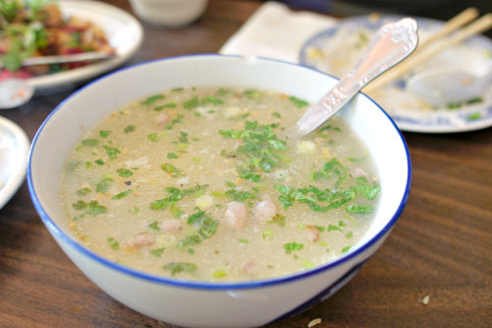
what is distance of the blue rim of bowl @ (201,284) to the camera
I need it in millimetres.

It's about 335mm away.

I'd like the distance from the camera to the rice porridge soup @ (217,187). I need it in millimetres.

Close to 440mm.

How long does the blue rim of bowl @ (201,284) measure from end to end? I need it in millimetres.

Around 191mm long.

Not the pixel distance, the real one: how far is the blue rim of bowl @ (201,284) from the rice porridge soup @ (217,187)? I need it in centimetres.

About 11cm, straight-line.

